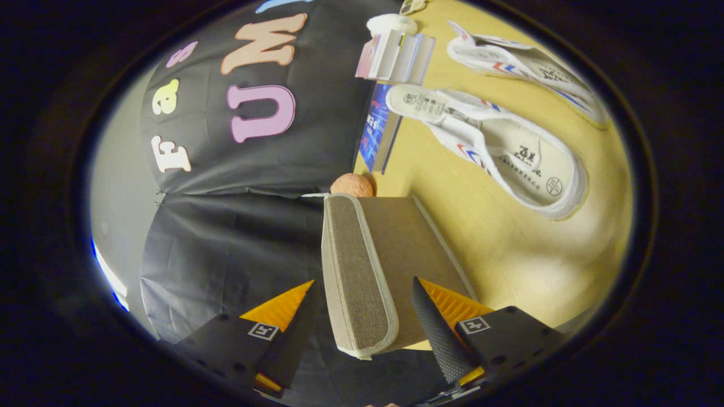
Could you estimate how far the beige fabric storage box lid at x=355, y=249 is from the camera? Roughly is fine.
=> Roughly 23 cm from the viewpoint.
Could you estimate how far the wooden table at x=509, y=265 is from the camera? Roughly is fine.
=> Roughly 16 cm from the viewpoint.
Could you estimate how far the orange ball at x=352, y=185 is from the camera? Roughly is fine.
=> Roughly 56 cm from the viewpoint.
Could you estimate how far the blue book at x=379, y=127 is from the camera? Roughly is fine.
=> Roughly 42 cm from the viewpoint.
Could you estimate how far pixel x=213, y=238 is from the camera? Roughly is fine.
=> Roughly 65 cm from the viewpoint.
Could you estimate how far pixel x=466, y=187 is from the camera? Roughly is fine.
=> Roughly 23 cm from the viewpoint.
